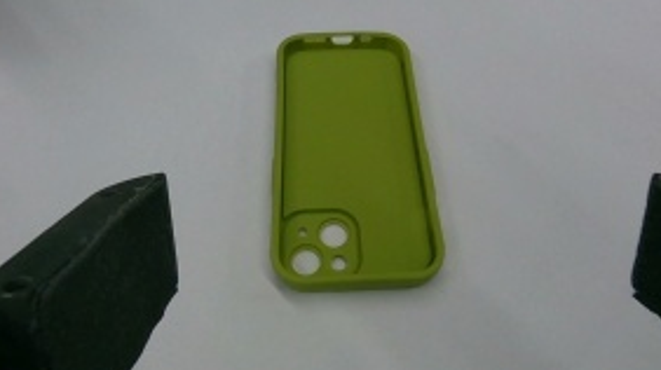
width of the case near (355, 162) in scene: 8 centimeters
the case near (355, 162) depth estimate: 26 centimeters
